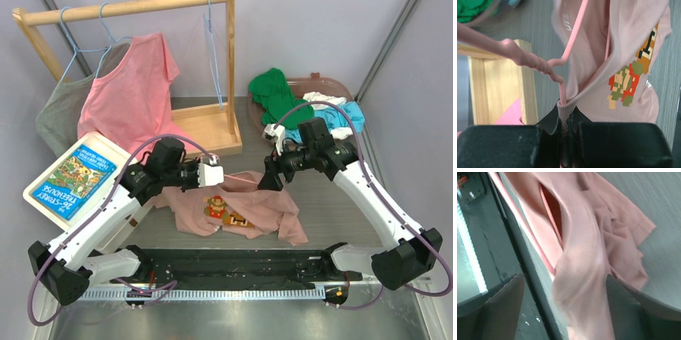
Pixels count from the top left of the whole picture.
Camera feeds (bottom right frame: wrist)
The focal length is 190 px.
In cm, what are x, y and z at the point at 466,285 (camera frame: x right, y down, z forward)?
(-25.5, 7.4, 47.2)

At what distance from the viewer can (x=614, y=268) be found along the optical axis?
305 millimetres

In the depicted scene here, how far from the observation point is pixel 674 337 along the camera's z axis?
0.180 feet

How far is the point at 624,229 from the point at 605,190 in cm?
9.5

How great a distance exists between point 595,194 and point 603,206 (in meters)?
0.038

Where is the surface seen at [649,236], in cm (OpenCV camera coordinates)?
(14.0, -3.5, 33.5)

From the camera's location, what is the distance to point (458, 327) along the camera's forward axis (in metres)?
0.060

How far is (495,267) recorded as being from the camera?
44.3 cm

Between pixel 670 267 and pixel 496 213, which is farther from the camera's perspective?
pixel 496 213

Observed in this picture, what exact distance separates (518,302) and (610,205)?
27.5 centimetres

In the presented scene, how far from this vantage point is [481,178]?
18.19 inches

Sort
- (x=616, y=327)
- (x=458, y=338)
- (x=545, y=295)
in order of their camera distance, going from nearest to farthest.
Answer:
(x=458, y=338) → (x=616, y=327) → (x=545, y=295)

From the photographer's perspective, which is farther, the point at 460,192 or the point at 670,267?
the point at 460,192

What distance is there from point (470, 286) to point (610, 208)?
14.67 inches

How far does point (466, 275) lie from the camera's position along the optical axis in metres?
0.473

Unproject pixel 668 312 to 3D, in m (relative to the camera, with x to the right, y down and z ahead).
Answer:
(0.038, 0.022, 0.074)

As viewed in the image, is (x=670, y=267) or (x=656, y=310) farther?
(x=670, y=267)

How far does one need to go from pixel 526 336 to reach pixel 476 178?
390 mm

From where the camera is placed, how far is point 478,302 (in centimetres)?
8.9

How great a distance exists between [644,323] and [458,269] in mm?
511

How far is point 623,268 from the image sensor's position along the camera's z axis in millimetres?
308

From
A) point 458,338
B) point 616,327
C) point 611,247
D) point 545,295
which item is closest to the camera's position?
point 458,338

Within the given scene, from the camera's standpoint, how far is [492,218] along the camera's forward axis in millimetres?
453
